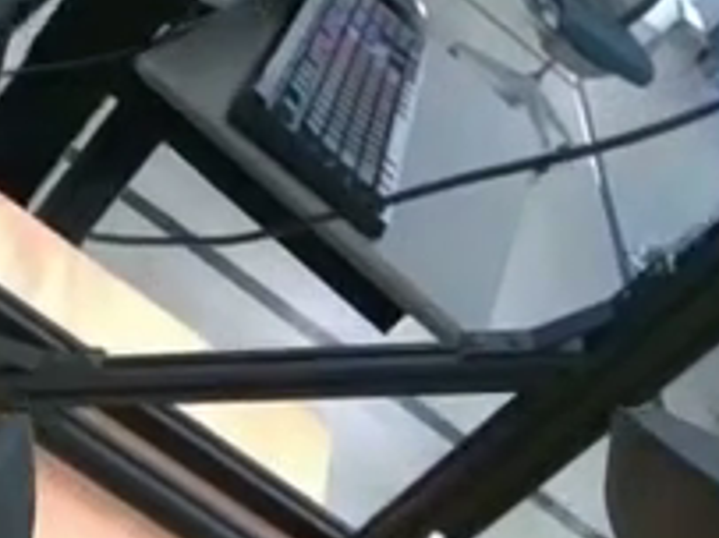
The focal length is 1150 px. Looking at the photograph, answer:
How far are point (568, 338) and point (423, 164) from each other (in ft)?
1.582

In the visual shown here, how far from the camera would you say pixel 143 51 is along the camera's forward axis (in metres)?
0.892

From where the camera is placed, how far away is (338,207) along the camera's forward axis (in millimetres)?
891

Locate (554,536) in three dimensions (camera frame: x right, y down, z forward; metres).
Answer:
(0.427, 0.601, 2.673)

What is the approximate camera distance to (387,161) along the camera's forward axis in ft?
3.151

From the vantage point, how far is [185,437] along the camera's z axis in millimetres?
675

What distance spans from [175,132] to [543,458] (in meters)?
0.427

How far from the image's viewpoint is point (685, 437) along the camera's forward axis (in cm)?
10.1

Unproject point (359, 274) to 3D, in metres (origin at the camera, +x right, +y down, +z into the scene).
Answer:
(-0.003, 0.004, 0.898)

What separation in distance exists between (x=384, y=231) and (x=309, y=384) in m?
0.326

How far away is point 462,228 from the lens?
102.3 cm

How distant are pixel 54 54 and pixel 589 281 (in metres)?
2.949

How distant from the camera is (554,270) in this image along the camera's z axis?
3553 millimetres

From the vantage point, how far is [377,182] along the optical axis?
0.916 meters

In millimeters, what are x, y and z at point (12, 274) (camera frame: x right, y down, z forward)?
(-214, 3, 686)

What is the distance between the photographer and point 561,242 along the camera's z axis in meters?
3.737

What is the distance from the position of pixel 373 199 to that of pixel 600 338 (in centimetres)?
35.4
